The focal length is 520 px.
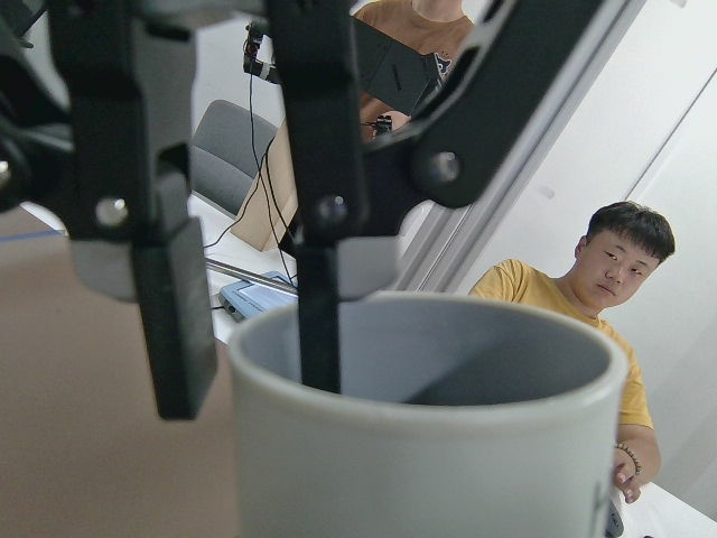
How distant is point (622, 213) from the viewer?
4.132 ft

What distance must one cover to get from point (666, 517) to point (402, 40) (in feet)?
4.53

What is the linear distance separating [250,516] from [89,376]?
1.270 feet

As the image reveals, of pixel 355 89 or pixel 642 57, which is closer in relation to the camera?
pixel 355 89

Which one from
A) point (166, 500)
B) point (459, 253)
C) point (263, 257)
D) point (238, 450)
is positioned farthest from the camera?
point (263, 257)

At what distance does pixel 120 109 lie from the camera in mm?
90

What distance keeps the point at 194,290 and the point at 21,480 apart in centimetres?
30.5

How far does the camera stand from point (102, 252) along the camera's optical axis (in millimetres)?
104

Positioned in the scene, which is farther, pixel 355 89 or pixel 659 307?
pixel 659 307

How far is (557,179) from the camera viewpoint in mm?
2262

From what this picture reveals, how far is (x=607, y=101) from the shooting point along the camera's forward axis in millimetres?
2160

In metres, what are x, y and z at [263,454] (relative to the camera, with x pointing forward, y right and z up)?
(0.104, -0.019, -0.037)

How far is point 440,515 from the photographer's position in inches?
3.60

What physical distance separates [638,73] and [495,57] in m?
2.43

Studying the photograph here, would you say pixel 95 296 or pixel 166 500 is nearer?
pixel 166 500

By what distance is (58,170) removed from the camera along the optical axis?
0.10 metres

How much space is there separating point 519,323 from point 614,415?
0.04 meters

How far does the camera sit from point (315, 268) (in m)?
0.11

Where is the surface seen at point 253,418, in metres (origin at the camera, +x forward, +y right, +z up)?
(0.104, -0.021, -0.030)

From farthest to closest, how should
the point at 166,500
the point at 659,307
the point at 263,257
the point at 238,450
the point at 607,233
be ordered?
the point at 659,307
the point at 607,233
the point at 263,257
the point at 166,500
the point at 238,450

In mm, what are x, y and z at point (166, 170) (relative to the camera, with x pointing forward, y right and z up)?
(103, -38, 19)

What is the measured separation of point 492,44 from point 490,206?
1.275 ft

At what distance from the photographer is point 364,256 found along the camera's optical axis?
0.11 metres
